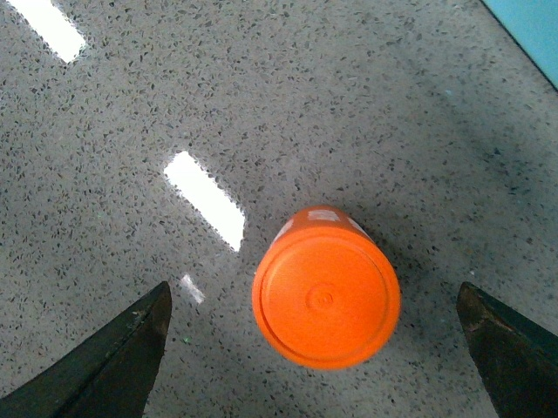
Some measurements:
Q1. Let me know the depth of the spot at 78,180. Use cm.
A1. 19.3 cm

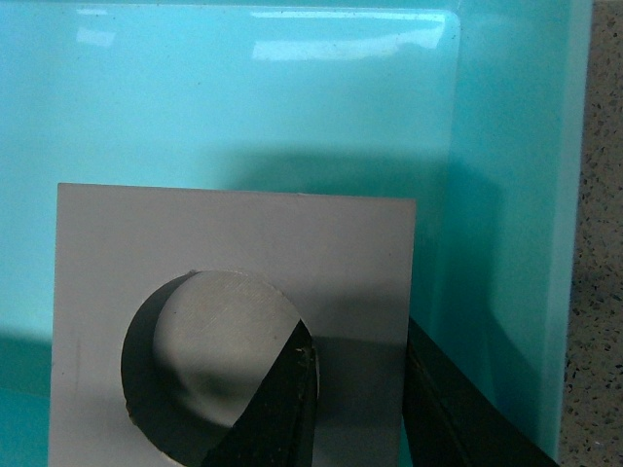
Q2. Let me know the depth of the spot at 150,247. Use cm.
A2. 9.3 cm

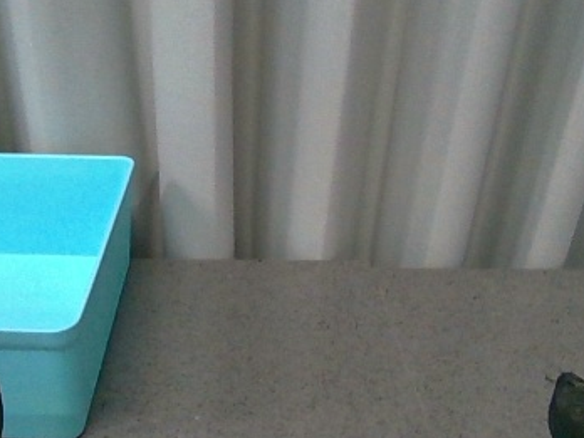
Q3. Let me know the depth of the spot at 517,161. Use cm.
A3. 65.3 cm

